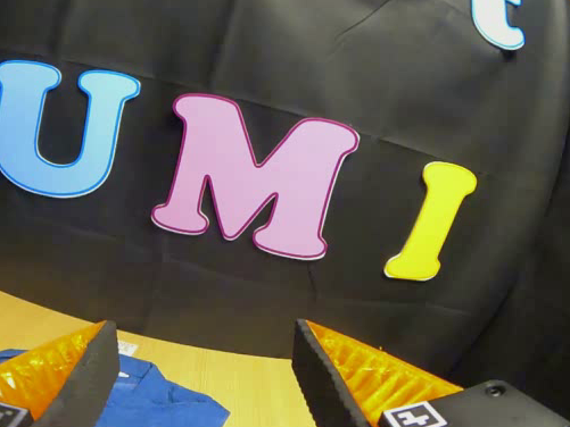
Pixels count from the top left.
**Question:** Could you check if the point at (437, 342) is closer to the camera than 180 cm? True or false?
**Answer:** true

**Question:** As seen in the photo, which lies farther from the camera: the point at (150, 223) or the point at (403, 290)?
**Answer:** point at (403, 290)

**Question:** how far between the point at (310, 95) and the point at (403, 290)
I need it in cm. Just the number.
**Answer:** 54.6

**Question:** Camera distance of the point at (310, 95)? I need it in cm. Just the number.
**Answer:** 68.3

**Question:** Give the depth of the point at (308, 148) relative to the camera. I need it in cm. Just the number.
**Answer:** 69.7

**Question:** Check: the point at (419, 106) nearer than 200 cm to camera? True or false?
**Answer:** true

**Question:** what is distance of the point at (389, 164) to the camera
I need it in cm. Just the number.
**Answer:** 74.1

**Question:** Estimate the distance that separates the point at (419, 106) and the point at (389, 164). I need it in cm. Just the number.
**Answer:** 16.1

